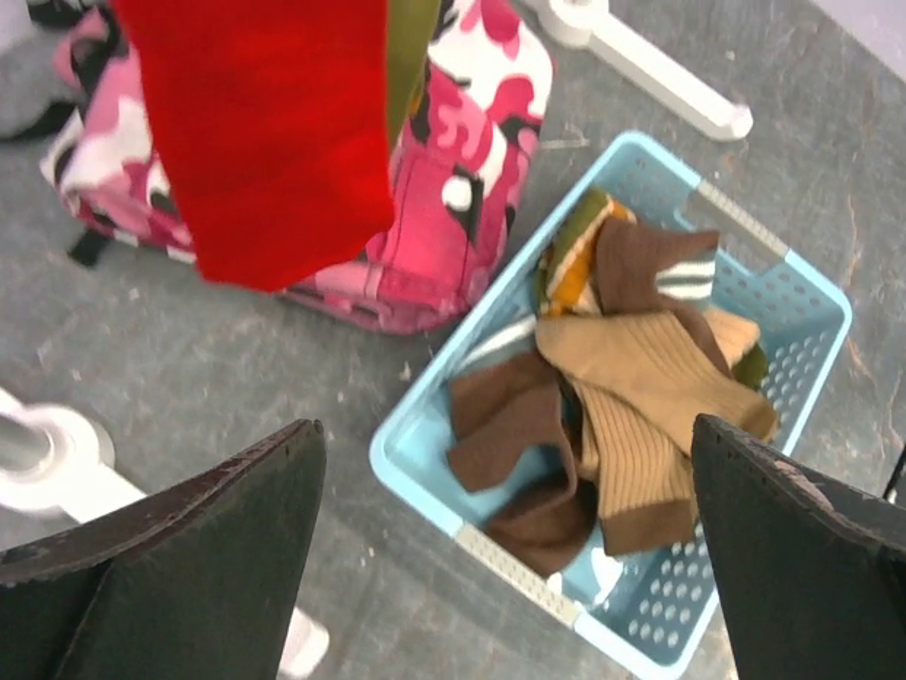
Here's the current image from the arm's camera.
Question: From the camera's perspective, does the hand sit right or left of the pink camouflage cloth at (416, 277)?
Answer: right

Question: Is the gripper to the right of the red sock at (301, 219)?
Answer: yep

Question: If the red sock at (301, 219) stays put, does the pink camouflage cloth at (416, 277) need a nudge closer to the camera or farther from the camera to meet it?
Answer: closer

